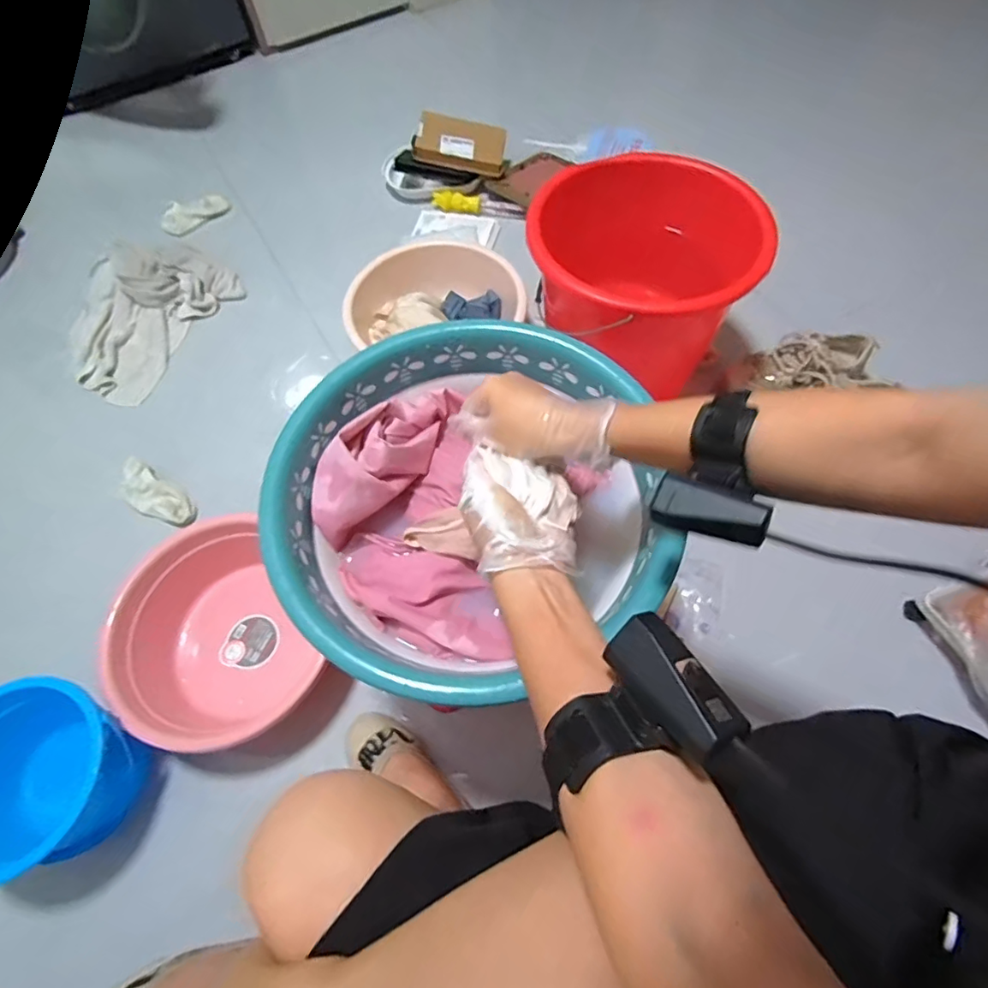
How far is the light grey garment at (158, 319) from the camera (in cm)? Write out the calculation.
Edge pixels: (204, 256), (79, 384)
Actual size ≈ 36.4 cm
Size in the image = √((204 - 79)² + (384 - 256)²) = 179 px
Focal length ≈ 540 px
Depth = focal length · actual size / size in the image = 540 · 36.4 / 179 = 109.8 cm
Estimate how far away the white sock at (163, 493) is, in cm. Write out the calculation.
Edge pixels: (123, 467), (195, 521)
Actual size ≈ 15.3 cm
Size in the image = √((195 - 123)² + (521 - 467)²) = 90 px
Depth = focal length · actual size / size in the image = 540 · 15.3 / 90 = 91.8 cm
